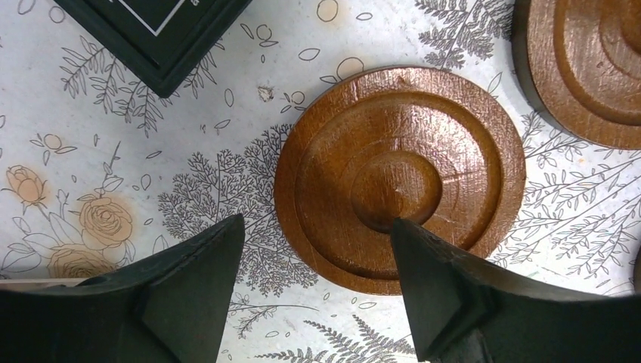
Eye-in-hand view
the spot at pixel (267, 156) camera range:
15 cm
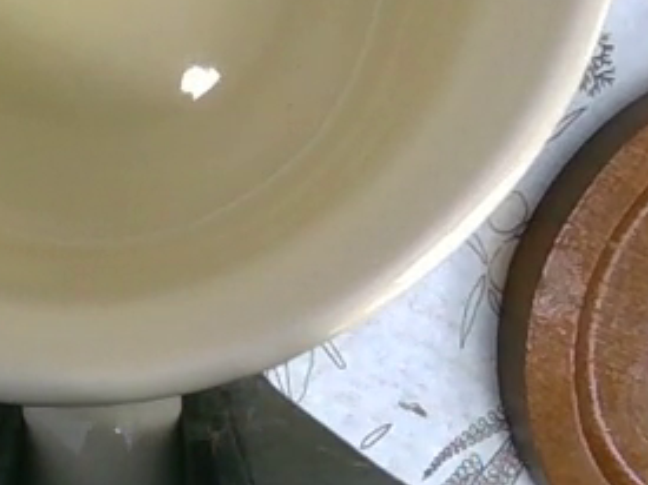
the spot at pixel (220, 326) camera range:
9 cm
